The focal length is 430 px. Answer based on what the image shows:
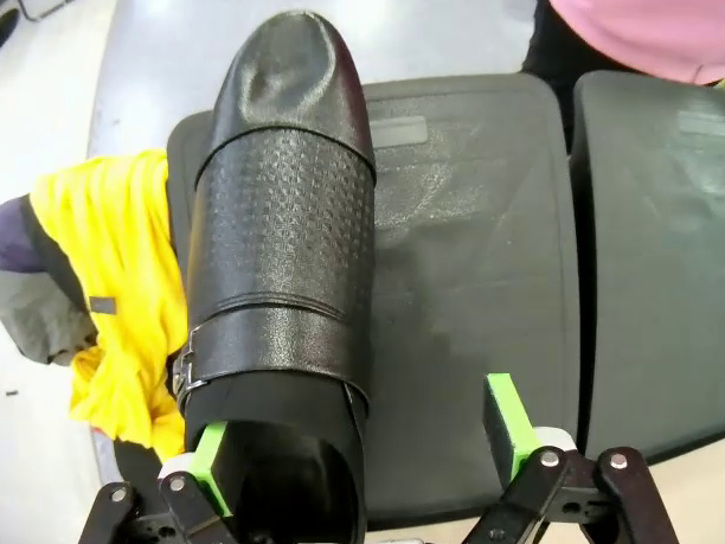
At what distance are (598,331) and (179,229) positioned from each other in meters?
0.24

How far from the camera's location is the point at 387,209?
8.24 inches

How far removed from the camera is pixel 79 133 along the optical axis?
53.77 inches

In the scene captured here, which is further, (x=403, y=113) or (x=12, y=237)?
(x=12, y=237)

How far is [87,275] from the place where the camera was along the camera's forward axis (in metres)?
0.53

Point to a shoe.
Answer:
(281, 256)

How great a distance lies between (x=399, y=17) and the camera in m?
1.32

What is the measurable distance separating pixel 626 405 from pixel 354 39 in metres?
1.41

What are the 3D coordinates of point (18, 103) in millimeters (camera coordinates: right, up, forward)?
(-1599, 787, 1425)

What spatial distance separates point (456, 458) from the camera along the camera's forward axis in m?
0.23

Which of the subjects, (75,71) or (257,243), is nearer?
(257,243)

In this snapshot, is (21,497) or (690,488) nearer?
(690,488)

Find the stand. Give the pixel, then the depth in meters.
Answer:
(476, 256), 0.211 meters

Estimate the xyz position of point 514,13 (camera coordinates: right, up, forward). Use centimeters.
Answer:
(55.3, 93.6, 129.7)

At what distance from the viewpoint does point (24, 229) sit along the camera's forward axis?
0.49 metres

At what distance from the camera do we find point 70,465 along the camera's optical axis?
47.33 inches

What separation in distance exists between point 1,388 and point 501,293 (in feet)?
6.29

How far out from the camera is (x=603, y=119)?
8.08 inches

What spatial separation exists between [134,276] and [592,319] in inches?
21.62
